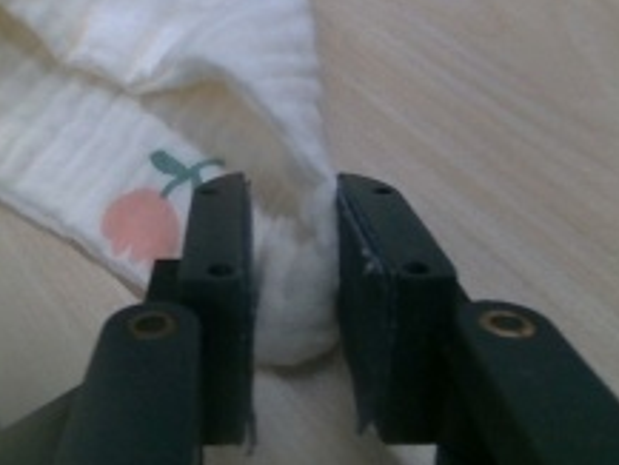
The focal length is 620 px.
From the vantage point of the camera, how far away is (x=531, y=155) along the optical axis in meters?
0.125

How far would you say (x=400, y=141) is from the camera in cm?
12.5

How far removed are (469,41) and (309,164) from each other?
0.211 feet

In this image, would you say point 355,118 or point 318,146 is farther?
point 355,118

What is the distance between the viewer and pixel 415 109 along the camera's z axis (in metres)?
0.128

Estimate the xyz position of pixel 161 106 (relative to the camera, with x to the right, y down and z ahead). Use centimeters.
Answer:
(-2.5, -2.1, 10.2)

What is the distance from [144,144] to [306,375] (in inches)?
1.76

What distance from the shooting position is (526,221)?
4.71 inches

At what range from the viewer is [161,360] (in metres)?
0.062

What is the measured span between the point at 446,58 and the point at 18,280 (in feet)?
0.318

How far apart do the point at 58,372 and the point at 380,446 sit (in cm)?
5.5

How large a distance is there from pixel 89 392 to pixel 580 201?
0.321 ft

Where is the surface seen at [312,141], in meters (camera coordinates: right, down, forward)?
(0.000, -0.013, 0.091)

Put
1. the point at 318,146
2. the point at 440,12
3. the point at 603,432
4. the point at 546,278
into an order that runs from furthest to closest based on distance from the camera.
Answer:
the point at 440,12 > the point at 546,278 > the point at 318,146 > the point at 603,432

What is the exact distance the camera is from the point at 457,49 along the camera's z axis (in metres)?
0.134

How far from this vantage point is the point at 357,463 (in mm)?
102

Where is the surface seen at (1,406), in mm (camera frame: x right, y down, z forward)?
(-52, 30, 101)

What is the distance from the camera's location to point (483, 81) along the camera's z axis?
0.430ft

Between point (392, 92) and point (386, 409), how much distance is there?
0.240 ft

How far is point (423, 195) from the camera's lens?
0.395 feet

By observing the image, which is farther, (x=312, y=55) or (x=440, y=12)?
(x=440, y=12)

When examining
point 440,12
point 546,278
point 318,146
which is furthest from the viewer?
point 440,12

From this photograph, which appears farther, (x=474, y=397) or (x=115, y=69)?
(x=115, y=69)
